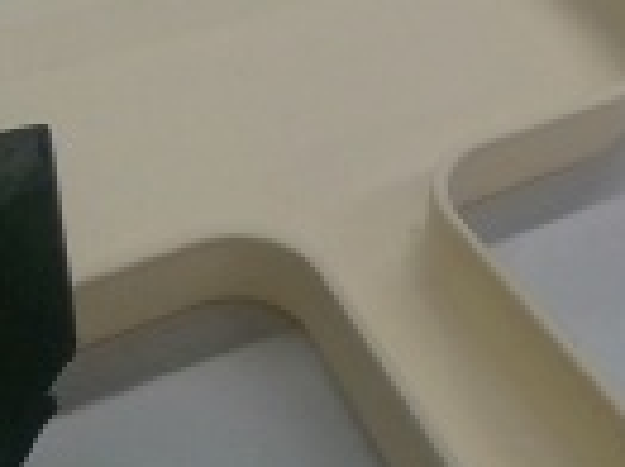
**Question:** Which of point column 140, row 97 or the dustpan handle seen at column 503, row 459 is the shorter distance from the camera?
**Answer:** Closer: the dustpan handle seen at column 503, row 459

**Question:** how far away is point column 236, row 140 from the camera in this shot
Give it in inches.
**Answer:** Around 7.9 in.

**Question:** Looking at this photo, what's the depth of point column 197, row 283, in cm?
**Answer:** Depth: 17.1 cm.

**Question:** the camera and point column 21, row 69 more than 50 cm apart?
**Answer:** No.

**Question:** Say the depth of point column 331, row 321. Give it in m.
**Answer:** I'd say 0.156 m.

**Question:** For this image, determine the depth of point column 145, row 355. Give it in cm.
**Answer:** Close to 17.1 cm.

